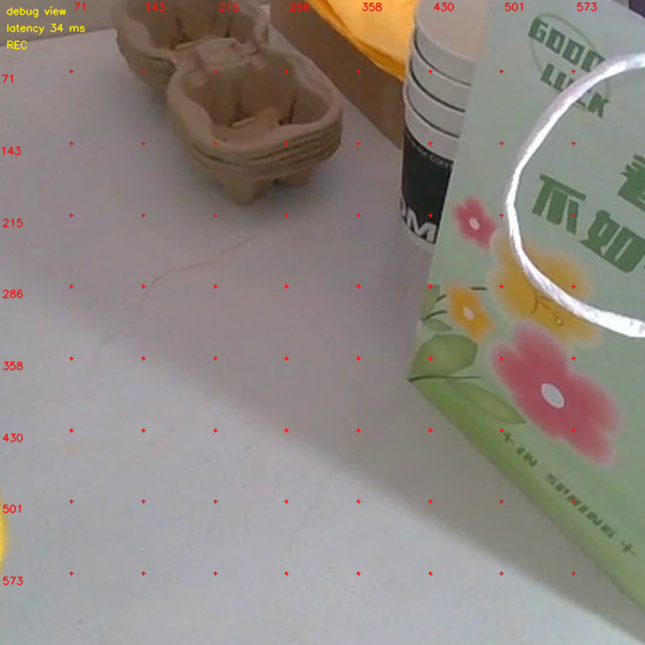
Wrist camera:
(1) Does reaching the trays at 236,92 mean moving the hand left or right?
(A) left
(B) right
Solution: A
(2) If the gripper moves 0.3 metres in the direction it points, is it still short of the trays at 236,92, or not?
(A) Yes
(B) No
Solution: A
